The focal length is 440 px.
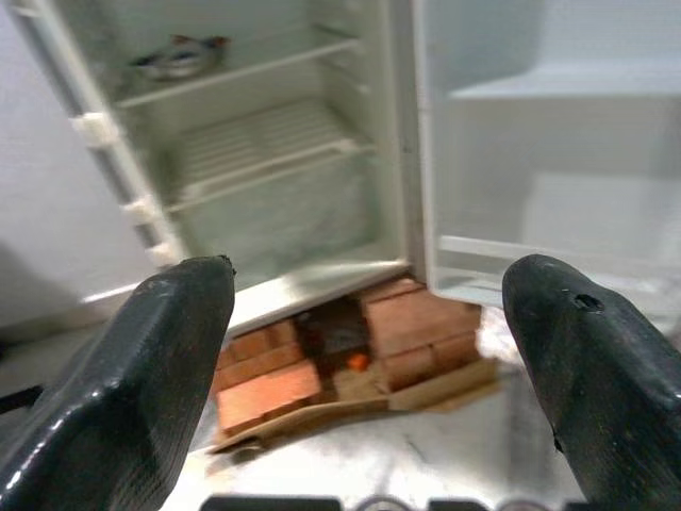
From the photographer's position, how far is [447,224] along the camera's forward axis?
2.020ft

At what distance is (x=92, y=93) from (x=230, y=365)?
1.784 ft

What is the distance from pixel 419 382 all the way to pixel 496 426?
0.16 metres

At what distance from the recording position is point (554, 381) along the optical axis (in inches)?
3.12

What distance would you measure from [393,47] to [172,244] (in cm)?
43.0

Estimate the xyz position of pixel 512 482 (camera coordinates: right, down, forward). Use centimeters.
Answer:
(29.2, 39.2, 73.6)

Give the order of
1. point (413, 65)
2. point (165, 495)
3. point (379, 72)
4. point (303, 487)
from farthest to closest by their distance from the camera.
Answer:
point (303, 487) → point (379, 72) → point (413, 65) → point (165, 495)

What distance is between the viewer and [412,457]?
0.79 m

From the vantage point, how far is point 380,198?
83.2 centimetres

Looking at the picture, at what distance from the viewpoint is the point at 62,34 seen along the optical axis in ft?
1.53

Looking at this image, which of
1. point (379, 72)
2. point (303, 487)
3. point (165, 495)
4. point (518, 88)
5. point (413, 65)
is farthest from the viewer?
point (303, 487)

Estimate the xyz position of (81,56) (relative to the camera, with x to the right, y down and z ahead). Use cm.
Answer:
(-30.7, -23.4, 49.9)

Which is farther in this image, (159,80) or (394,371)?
(394,371)

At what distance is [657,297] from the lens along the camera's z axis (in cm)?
57.2

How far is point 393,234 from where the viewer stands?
85.0 cm

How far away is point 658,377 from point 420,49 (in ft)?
1.57

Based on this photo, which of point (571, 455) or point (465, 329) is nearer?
point (571, 455)

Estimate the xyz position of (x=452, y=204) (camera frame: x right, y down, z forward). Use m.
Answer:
(0.152, -0.071, 0.595)

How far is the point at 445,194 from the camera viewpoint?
58.3 centimetres

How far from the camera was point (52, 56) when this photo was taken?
466 mm

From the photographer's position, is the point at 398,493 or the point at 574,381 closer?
the point at 574,381

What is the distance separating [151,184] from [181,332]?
631mm

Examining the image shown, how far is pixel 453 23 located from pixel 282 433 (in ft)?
2.48
